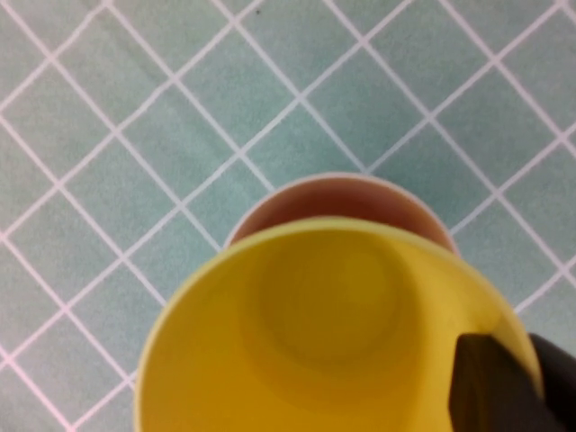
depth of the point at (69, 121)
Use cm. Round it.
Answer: 28
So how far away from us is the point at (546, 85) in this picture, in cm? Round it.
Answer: 27
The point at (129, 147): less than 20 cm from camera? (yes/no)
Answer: no
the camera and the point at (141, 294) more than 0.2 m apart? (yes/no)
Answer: yes
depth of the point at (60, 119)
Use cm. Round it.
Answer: 28
